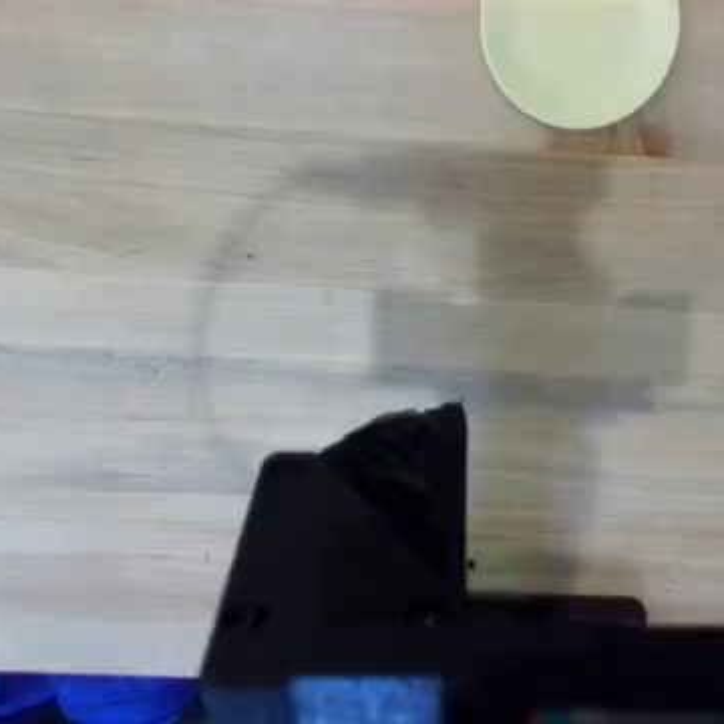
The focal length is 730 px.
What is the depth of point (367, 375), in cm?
46.2
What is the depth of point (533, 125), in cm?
43.7
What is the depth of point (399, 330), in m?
0.457
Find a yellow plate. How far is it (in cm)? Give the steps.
Location: (580, 57)
Edges: (489, 64), (670, 64)
Span in pixels = 670 - 489 = 181 px
Actual span ≈ 10.5 cm
Distance = focal length × actual span / span in pixels = 730 × 10.5 / 181 = 42.3 cm
